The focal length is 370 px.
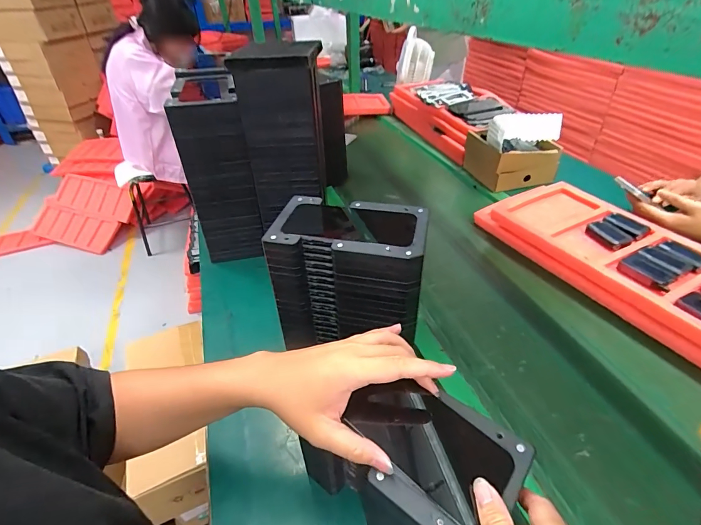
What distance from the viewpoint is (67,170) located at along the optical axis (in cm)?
230.7

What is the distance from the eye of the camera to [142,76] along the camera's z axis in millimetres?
1499

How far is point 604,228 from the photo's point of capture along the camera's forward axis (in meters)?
0.685

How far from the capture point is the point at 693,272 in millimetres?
595

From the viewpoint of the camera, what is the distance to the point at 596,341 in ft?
1.935

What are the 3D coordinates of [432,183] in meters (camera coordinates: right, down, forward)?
(0.238, -0.227, 1.058)

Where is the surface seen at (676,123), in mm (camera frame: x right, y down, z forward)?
(1524, -652, 1712)

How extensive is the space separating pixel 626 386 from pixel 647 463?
0.119 meters

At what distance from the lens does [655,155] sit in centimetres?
183.0

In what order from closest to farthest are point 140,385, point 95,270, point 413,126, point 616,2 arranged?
1. point 616,2
2. point 140,385
3. point 413,126
4. point 95,270

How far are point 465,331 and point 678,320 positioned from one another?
297mm

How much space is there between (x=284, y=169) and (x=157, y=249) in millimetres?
1758

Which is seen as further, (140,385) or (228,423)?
(228,423)

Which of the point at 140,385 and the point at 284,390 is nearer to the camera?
the point at 284,390

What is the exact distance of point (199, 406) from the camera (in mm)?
341

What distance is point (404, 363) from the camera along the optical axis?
308 millimetres

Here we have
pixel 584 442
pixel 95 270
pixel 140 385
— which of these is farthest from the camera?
pixel 95 270

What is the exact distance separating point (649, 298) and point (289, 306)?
1.772 feet

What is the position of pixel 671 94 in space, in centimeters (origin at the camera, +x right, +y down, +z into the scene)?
(145.0, -76.1, 165.7)

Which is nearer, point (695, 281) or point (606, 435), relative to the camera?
point (606, 435)

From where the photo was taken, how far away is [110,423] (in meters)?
0.353

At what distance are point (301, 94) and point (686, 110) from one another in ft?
6.525

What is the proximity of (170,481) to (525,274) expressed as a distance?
2.625ft
